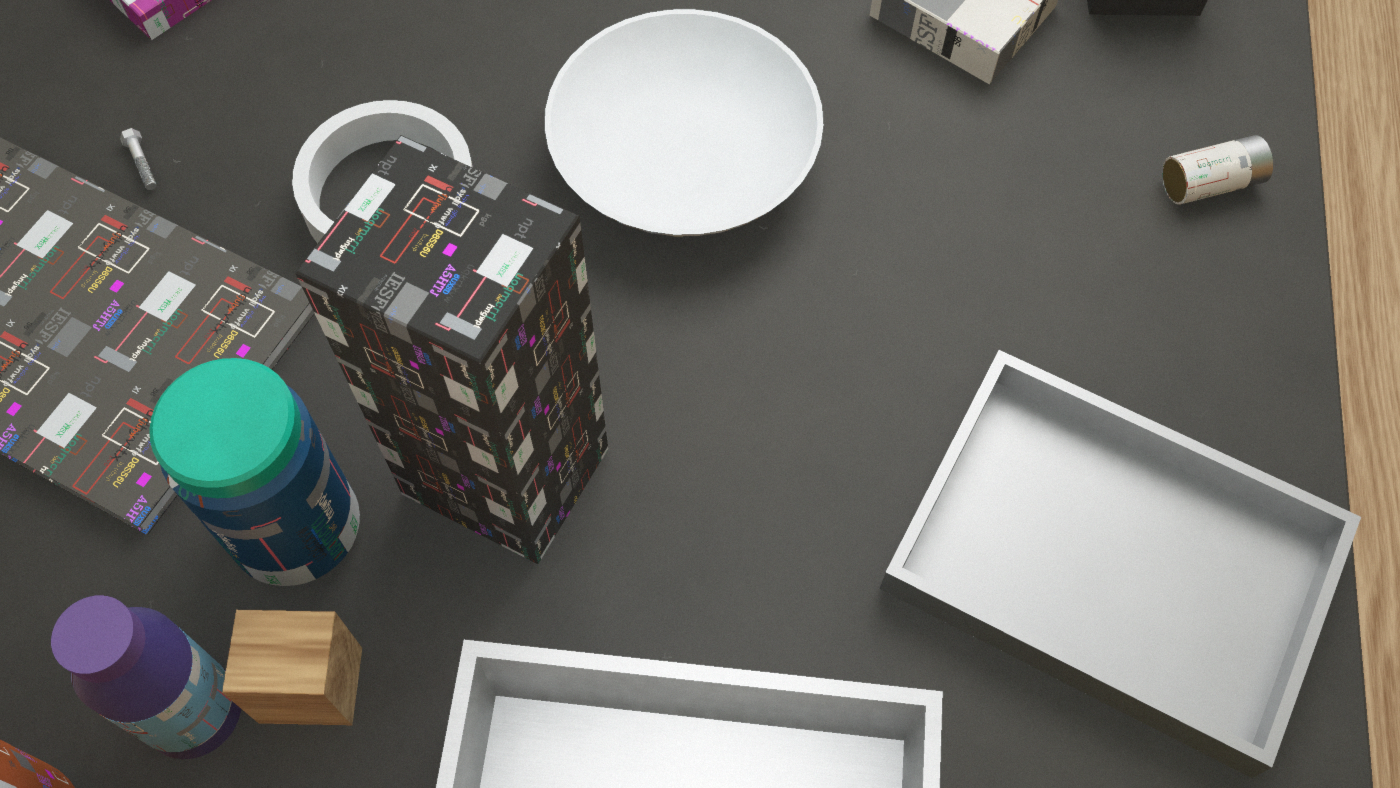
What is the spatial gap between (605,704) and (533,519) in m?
0.088

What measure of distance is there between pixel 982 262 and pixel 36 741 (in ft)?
1.667

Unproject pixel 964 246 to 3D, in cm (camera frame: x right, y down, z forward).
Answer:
(14.0, -7.8, 73.7)

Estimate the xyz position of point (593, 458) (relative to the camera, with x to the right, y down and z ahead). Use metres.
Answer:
(-0.051, 0.031, 0.664)

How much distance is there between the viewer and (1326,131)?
194.1 centimetres

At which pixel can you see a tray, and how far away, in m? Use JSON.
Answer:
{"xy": [1126, 562], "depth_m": 0.656}

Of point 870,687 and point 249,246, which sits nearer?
point 870,687

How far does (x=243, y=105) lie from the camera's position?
774 mm

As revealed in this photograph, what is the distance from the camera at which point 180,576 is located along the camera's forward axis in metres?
0.652

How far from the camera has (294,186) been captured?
0.721 meters

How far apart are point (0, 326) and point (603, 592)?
1.093 ft

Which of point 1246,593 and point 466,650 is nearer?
point 466,650

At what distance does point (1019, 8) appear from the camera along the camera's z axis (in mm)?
774

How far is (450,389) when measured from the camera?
0.510 m

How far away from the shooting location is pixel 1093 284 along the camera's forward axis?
72.7cm

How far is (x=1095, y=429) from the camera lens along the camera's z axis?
68.7cm

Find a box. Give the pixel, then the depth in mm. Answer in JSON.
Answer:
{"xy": [466, 342], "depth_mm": 475}

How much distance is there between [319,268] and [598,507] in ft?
0.732
